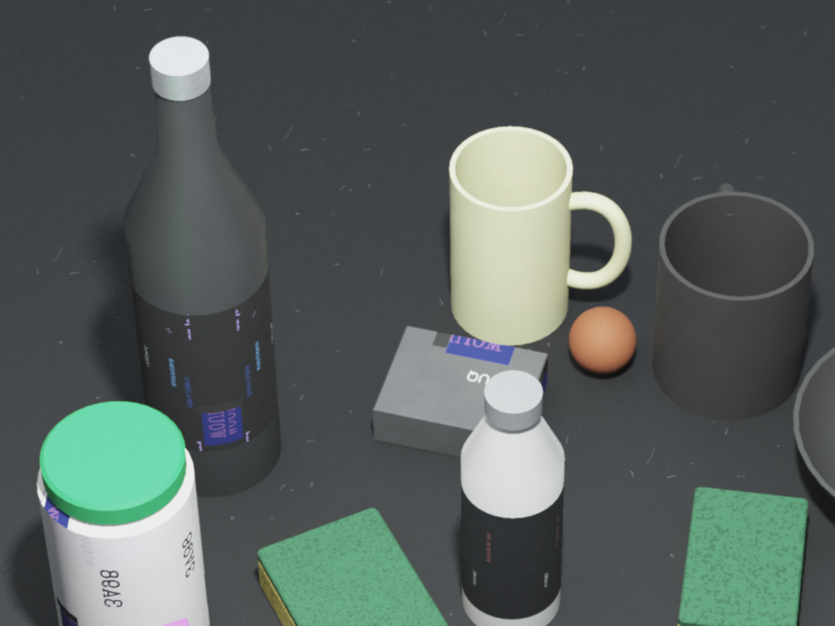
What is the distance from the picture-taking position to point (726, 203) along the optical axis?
1.78 meters

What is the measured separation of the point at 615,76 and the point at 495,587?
46.8 centimetres

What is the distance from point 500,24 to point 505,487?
525 millimetres

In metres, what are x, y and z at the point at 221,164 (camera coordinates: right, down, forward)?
(-0.103, -0.078, 1.605)

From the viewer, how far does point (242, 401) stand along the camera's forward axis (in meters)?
1.70

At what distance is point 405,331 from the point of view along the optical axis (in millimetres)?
1800

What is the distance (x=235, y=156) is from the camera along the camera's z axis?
6.389 ft

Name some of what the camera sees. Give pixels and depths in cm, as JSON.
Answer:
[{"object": "bottle", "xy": [512, 509], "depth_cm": 159.9}, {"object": "jar", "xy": [121, 519], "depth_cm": 155.3}]

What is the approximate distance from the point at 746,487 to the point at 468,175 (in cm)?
24.7

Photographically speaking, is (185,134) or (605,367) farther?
(605,367)

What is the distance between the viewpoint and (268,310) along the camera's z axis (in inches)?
66.21

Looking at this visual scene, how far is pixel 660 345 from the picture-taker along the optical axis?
1781 millimetres

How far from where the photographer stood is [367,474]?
176.0cm

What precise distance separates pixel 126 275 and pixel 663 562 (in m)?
0.39

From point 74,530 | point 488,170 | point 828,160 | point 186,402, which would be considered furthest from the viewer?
point 828,160

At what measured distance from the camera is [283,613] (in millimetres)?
1671

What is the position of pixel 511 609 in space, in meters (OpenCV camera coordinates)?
(0.051, 0.161, 1.659)

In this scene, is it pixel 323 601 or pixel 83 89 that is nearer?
pixel 323 601
